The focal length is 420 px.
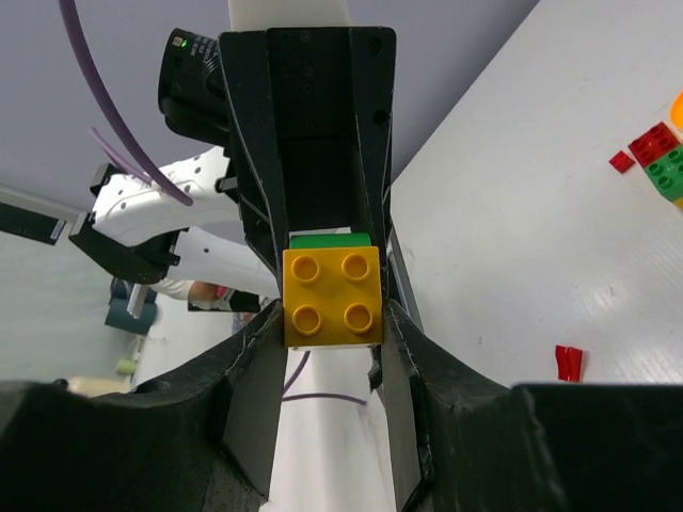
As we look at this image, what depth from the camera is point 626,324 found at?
1.208 feet

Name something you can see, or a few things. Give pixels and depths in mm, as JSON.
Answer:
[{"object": "yellow brick", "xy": [331, 288], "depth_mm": 132}]

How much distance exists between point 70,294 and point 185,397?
3245mm

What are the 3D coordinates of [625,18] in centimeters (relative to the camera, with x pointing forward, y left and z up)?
(47.0, -31.2, 26.7)

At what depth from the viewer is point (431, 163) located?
0.719 meters

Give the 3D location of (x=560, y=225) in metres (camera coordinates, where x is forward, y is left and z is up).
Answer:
(0.459, -0.232, 0.031)

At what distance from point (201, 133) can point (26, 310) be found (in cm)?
300.5

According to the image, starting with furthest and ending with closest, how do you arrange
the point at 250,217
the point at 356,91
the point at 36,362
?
the point at 36,362 > the point at 250,217 > the point at 356,91

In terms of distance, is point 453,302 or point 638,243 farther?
point 453,302

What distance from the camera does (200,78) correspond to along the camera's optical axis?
0.259m

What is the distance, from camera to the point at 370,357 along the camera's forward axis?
2.300ft

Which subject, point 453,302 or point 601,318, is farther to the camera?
point 453,302

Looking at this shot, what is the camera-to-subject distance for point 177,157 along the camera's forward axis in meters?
0.755

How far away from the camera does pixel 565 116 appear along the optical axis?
50.1 centimetres

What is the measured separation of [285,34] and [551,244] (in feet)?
1.254

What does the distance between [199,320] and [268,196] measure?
248.0 cm

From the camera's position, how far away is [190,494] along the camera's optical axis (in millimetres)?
64

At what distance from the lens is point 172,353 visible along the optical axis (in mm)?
2535
